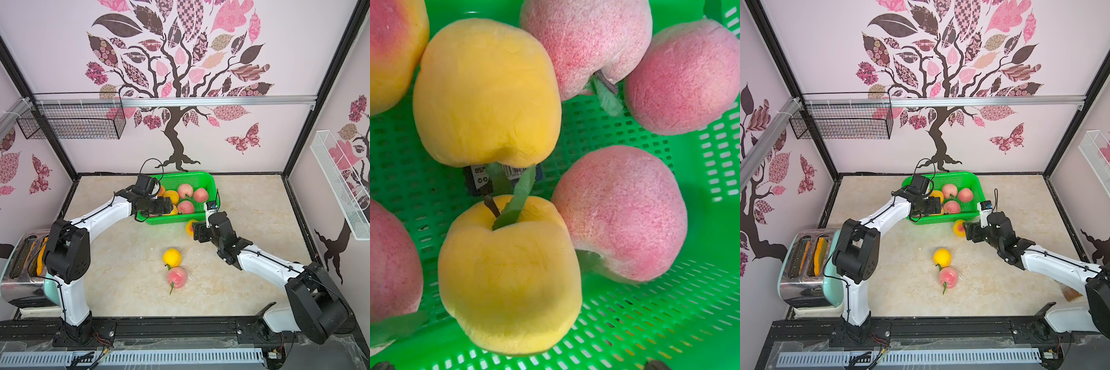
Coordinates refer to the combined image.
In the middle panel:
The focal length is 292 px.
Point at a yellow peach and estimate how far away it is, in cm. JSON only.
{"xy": [508, 276], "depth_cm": 11.4}
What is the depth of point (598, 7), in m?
0.148
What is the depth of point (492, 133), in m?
0.126
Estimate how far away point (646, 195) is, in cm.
14.5
